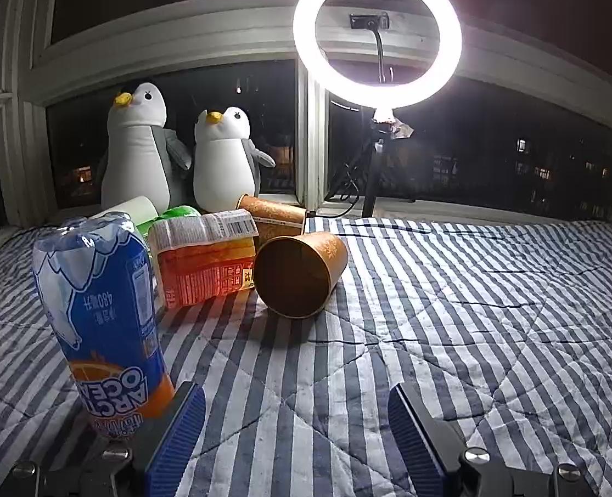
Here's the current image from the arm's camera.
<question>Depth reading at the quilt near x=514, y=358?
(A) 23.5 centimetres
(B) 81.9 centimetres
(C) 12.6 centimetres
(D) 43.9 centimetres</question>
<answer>(A)</answer>
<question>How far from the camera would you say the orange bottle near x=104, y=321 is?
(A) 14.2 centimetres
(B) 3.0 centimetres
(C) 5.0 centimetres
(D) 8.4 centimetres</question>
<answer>(A)</answer>
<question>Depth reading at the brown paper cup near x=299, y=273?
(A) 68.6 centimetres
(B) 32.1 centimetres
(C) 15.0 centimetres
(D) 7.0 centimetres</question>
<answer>(B)</answer>
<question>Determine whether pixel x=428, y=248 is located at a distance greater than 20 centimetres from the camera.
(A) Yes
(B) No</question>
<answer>(A)</answer>
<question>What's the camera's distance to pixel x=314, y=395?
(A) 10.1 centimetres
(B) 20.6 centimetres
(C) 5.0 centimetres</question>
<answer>(B)</answer>
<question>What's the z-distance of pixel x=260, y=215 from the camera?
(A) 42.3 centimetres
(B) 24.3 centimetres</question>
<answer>(A)</answer>
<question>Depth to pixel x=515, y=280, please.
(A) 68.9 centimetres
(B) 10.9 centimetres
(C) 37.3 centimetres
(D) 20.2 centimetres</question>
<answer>(C)</answer>
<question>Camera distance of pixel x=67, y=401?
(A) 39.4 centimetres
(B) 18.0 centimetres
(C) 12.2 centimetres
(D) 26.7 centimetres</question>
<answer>(B)</answer>
